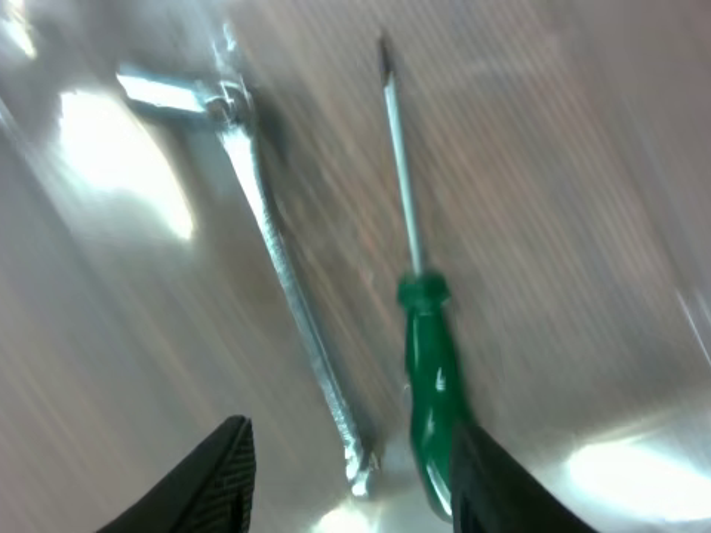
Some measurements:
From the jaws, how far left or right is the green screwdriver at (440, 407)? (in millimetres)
right: 26 millimetres
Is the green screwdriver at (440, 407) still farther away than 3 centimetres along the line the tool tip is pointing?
yes
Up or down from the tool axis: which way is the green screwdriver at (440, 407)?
down
